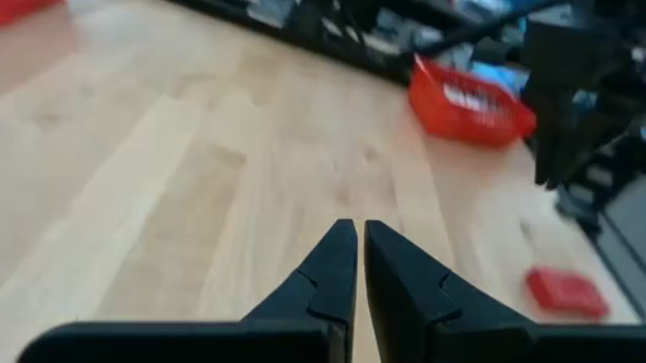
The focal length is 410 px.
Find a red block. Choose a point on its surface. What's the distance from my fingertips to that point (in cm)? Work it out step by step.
Where the fingertips would meet: pixel (358, 234), depth ≈ 11.0 cm
Red block: pixel (565, 292), depth ≈ 33.0 cm
Ahead = object depth − fingertip depth = 33.0 − 11.0 = 22.0 cm
Right of the fingertips ≈ 18.9 cm
Down from the fingertips ≈ 8.7 cm
Straight-line distance = √(ahead² + right² + down²) = √(22.0² + 18.9² + 8.7²) = 30.3 cm
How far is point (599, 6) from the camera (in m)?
0.272
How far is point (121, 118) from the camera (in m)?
0.332
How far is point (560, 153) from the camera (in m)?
0.308
